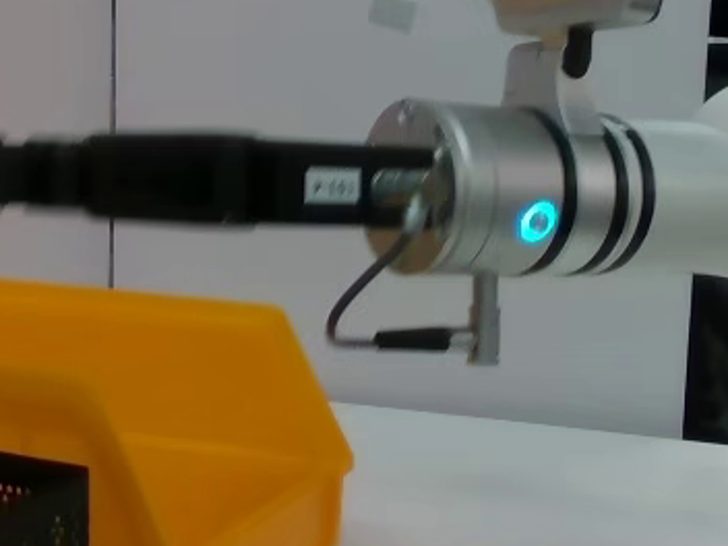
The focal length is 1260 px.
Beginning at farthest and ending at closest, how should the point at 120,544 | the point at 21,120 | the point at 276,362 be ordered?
the point at 21,120 → the point at 276,362 → the point at 120,544

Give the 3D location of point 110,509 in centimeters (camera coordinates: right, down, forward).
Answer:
(-7.7, 7.2, 39.2)

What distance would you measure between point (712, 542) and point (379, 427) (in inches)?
9.67

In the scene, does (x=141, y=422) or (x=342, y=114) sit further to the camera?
(x=342, y=114)

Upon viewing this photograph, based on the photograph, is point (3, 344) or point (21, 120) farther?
point (21, 120)

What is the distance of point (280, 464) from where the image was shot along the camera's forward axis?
1.677 ft

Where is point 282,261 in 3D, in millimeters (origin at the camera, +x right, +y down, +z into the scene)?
(-55, -8, 858)

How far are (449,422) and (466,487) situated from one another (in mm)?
128

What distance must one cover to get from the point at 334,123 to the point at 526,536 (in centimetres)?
33.6

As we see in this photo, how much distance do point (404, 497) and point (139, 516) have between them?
0.945 feet

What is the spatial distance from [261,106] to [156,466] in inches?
14.60

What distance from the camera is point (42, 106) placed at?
2.628ft

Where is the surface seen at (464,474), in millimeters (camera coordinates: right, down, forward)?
(55, 111, 696)

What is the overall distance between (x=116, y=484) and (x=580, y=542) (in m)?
0.281

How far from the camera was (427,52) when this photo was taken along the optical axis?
811 mm

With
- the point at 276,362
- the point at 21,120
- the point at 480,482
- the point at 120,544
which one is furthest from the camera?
the point at 21,120

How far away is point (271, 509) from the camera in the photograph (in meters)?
0.448

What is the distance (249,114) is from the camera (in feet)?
2.785

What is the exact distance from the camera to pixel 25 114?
78.5 cm

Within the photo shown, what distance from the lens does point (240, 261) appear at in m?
0.866

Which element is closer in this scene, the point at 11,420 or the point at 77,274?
the point at 11,420

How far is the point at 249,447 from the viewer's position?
51.8 cm

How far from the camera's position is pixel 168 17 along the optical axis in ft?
2.802
